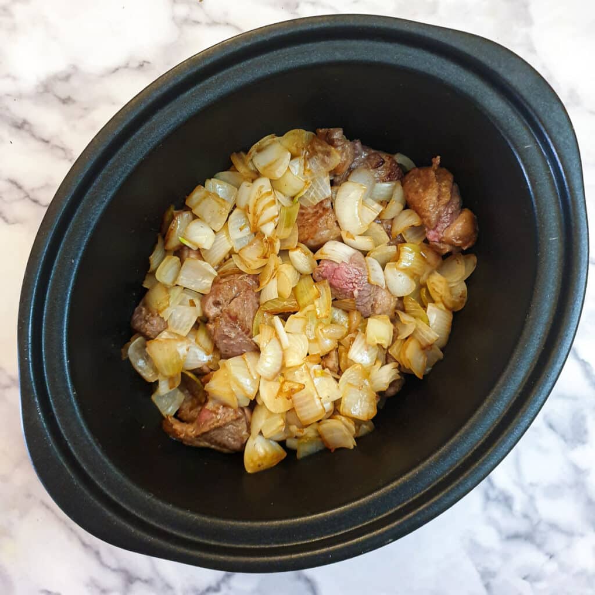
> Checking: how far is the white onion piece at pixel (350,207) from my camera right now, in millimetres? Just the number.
466
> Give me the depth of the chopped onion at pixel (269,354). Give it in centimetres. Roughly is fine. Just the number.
45
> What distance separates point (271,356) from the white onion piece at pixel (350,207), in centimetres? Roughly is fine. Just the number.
9
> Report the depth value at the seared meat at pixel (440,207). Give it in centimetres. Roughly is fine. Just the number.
46
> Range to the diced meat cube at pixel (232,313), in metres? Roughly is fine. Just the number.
0.46
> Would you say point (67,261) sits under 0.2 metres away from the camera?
nope
